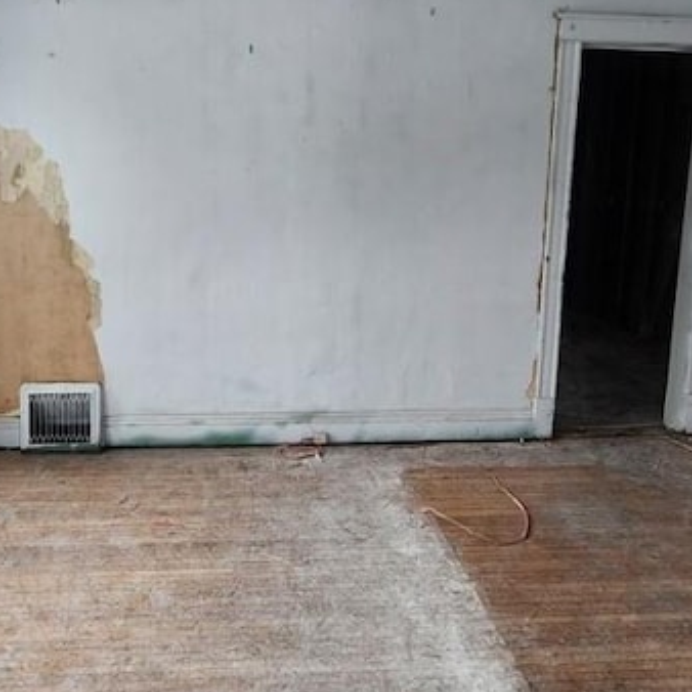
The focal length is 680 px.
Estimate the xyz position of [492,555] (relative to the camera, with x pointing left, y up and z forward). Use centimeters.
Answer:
(-57, -82, 285)

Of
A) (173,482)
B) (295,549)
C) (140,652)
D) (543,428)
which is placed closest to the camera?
(140,652)

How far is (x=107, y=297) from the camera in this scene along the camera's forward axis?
11.4 feet

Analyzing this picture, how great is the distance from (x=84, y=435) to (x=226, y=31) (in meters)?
2.21

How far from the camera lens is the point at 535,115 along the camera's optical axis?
11.7ft

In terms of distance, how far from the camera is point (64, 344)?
138 inches

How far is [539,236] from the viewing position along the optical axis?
3.74 meters

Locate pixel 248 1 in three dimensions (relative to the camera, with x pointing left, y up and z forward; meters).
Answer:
(0.49, 1.73, 3.22)

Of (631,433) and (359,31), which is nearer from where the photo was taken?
(359,31)

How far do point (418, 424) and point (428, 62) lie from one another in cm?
195

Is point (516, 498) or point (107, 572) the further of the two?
point (516, 498)

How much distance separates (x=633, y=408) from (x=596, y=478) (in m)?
1.16

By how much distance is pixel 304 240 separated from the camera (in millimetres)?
3546

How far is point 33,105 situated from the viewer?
318 cm

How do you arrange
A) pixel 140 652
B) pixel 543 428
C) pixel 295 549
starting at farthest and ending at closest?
pixel 543 428
pixel 295 549
pixel 140 652

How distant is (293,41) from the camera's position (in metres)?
3.30

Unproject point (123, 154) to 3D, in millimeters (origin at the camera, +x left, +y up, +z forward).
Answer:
(1132, 977, 3297)

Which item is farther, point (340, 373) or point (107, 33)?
point (340, 373)

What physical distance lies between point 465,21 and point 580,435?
7.84ft

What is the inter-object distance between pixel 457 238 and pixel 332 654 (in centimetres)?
219

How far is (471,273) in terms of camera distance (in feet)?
12.2

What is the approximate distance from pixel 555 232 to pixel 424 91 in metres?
1.05

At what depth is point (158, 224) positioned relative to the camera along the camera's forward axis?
3.41 metres
